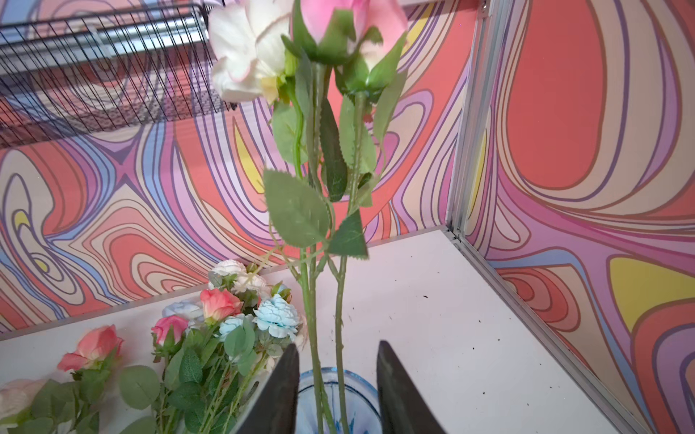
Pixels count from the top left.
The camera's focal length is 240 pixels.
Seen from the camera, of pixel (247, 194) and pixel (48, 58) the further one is pixel (247, 194).
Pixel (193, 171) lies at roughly 48.0 centimetres from the camera.
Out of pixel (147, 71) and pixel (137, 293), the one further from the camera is pixel (137, 293).
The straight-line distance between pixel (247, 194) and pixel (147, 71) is 24.6 centimetres.
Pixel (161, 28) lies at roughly 33.2 centimetres from the camera.
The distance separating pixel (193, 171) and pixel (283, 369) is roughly 49.6 centimetres.
